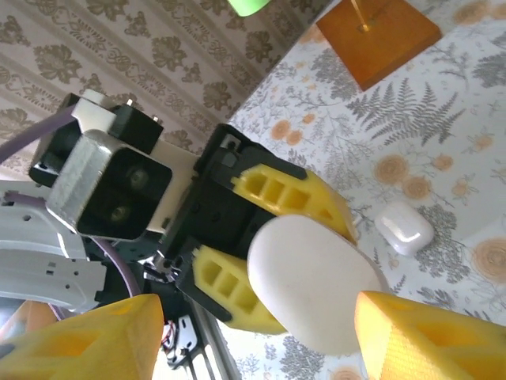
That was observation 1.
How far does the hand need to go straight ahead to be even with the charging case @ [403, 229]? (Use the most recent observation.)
20.6 centimetres

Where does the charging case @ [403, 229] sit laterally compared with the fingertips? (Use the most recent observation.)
right 15.7 centimetres

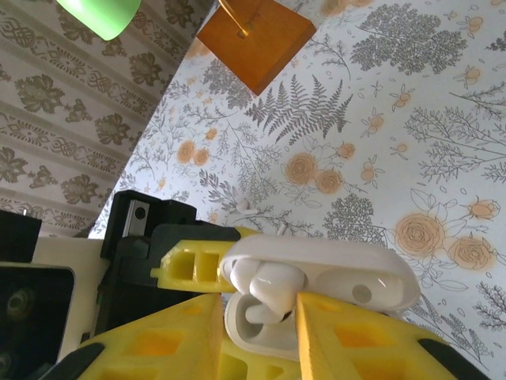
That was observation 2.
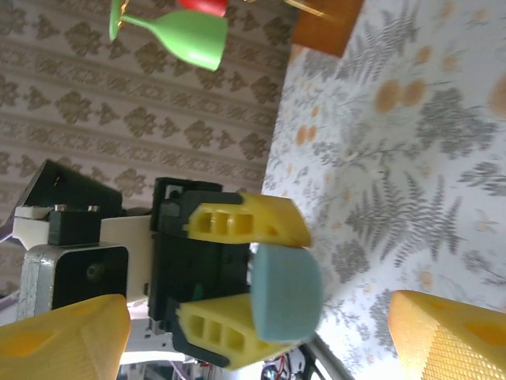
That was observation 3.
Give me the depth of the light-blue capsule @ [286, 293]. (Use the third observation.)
12.1 centimetres

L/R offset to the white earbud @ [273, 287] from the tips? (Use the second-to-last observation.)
right 0.4 centimetres

